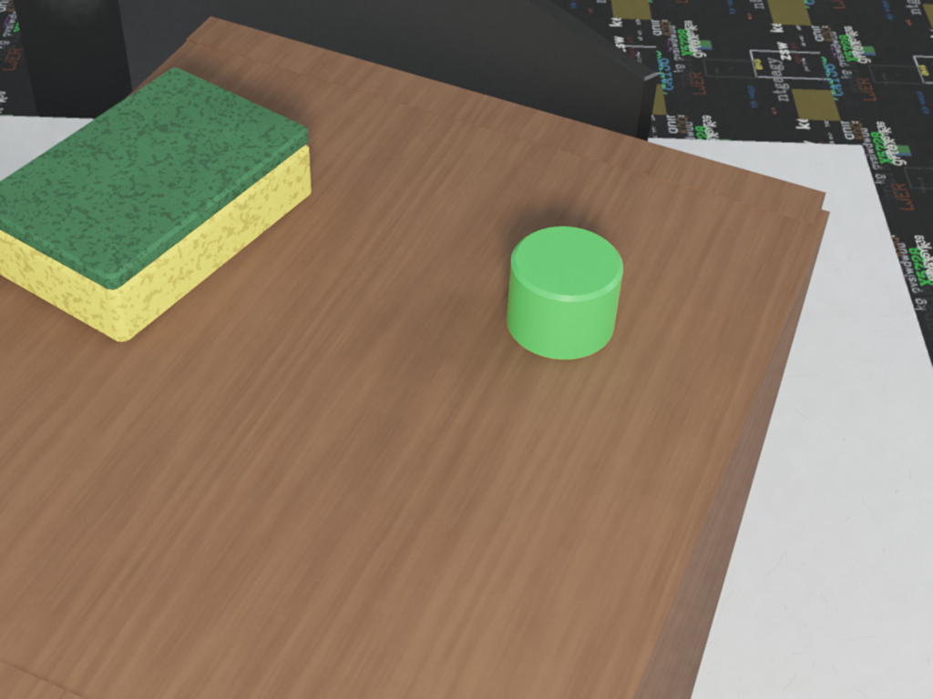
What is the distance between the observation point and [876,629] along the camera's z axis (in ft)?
3.057

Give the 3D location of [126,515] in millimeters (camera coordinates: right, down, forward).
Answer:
(-87, 43, 360)

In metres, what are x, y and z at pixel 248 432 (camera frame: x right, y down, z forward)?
(-0.059, 0.023, 0.382)

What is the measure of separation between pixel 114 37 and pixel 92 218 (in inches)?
64.83

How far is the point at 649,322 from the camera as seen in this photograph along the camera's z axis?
41.8 centimetres

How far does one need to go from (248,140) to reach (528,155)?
0.323ft

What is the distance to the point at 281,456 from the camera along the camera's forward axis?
1.235 ft

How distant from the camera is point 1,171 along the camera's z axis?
1.236 meters

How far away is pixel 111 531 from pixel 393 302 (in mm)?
111

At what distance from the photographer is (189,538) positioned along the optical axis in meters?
0.356

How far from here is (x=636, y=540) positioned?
0.361 metres

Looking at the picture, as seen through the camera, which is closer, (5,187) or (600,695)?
(600,695)

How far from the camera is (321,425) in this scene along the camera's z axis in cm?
38.5

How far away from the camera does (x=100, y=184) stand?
41.2 cm

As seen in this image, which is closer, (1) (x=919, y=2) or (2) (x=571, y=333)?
(2) (x=571, y=333)

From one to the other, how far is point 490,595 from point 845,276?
897mm
